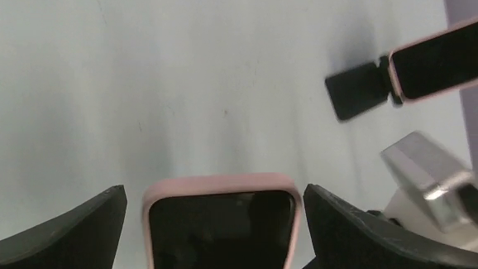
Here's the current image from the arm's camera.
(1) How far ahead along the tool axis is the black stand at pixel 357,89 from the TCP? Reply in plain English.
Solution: The black stand at pixel 357,89 lies ahead of the gripper tips, along the gripper axis, by 29.3 cm.
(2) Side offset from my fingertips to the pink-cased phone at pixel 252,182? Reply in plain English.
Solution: The off-center distance of the pink-cased phone at pixel 252,182 from the gripper centerline is 1.8 cm right.
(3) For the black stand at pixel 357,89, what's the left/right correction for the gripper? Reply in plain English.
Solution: The side offset from the fingertips to the black stand at pixel 357,89 works out to 21.3 cm right.
